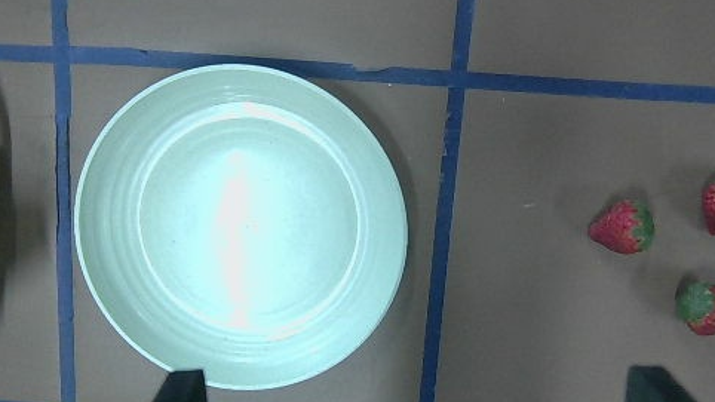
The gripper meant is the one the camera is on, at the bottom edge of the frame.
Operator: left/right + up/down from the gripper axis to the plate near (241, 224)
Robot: left: 9.4 centimeters and down: 2.4 centimeters
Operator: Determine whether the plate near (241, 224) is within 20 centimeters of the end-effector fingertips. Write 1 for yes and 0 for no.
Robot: 0
